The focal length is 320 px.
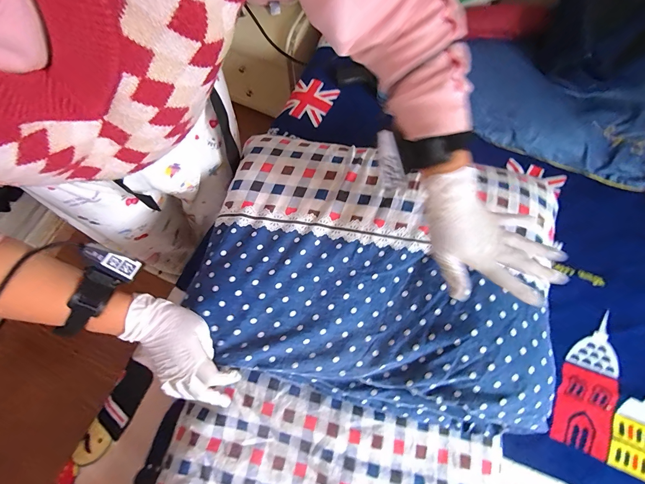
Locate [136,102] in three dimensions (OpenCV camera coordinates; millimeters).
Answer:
(-144, -108, 246)

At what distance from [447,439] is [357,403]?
6.10 inches

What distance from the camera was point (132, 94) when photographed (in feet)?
0.775

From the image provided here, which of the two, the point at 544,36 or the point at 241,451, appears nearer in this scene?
the point at 241,451

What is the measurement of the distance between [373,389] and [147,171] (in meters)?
0.469

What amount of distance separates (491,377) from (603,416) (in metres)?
0.373

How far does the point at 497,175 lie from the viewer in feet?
1.810

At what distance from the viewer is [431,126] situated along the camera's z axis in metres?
0.333

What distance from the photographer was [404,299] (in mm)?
482

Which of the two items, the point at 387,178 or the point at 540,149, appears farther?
the point at 540,149

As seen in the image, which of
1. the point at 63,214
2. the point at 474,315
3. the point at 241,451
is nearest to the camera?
the point at 474,315

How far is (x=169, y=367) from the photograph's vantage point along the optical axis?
40.4cm

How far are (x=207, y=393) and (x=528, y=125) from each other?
34.22 inches

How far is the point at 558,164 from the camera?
2.497 ft

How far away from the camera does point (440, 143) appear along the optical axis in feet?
1.101

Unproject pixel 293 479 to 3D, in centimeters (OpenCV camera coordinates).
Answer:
(-4.5, 36.9, 49.2)

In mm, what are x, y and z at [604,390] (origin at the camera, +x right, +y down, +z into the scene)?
(546, 287, 612)

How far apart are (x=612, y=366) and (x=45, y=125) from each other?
936mm

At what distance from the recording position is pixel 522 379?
430 mm

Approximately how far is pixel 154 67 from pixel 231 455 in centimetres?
53.9

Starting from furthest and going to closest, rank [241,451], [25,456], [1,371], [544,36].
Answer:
[1,371], [25,456], [544,36], [241,451]

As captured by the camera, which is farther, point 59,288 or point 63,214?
point 63,214

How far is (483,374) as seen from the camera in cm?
43.0
